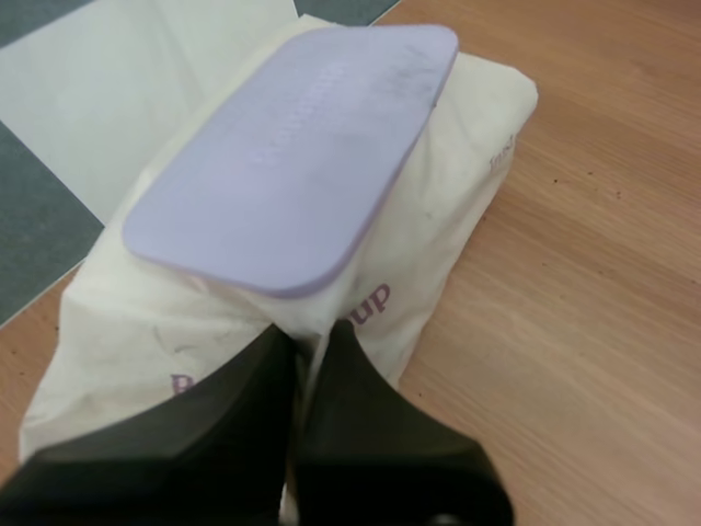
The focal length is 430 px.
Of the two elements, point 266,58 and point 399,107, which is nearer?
point 399,107

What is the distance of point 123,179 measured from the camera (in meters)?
0.20

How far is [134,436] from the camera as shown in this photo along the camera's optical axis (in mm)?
61

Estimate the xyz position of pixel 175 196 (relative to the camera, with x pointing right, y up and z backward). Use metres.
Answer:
(-0.052, 0.019, -0.122)

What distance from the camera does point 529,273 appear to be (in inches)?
7.73

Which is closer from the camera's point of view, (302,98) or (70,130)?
(302,98)

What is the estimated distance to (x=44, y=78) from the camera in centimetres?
16.2

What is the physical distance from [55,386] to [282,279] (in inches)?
3.45

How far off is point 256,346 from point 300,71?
0.10 metres

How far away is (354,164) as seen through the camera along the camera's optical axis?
119 millimetres

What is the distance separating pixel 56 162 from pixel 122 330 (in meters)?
0.10

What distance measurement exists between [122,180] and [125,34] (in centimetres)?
6.3

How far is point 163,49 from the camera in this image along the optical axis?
0.633 ft

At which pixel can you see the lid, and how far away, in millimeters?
(296, 153), 124 millimeters

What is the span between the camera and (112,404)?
126 mm

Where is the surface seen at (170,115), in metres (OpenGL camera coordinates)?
(-0.092, 0.071, -0.207)

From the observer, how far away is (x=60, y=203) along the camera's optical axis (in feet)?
0.60

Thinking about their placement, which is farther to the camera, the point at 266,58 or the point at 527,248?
the point at 527,248

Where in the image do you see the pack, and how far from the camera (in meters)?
(467,153), 0.152 meters
